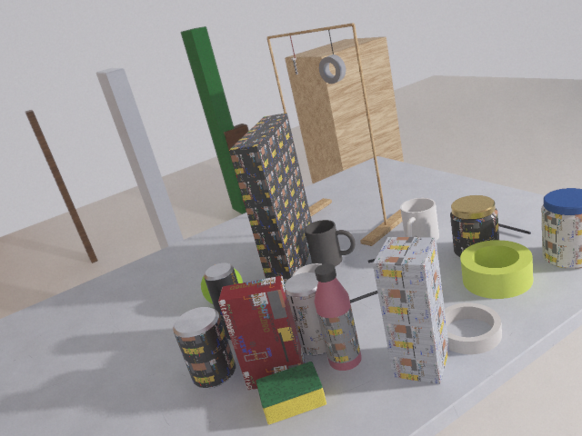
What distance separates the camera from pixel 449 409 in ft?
2.220

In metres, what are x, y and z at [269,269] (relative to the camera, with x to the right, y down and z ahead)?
(-0.042, 0.101, 1.011)

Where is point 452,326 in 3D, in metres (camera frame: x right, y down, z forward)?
(0.258, 0.174, 0.819)

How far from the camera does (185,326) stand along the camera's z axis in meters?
0.789

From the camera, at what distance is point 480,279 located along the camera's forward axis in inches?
33.69

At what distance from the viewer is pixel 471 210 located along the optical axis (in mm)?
937

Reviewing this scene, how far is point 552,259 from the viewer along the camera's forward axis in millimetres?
895

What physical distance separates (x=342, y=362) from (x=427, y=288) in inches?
8.03

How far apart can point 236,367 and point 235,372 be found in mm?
13

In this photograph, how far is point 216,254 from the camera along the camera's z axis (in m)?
1.246

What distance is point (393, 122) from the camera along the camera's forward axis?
2763 millimetres

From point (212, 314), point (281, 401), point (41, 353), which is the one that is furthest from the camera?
point (41, 353)

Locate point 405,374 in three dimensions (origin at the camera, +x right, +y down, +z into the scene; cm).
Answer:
(16.3, 22.5, 73.4)

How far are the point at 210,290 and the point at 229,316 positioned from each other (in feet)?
0.497

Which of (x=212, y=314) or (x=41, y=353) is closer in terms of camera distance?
(x=212, y=314)

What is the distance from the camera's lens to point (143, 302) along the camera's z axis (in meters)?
1.116

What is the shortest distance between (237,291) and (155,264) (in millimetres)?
594

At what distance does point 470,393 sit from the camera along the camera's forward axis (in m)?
0.692

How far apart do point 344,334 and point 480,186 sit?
0.686 m

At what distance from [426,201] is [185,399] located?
2.052 feet

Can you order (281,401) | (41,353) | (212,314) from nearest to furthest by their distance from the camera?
(281,401), (212,314), (41,353)

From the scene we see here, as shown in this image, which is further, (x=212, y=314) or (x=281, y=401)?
(x=212, y=314)
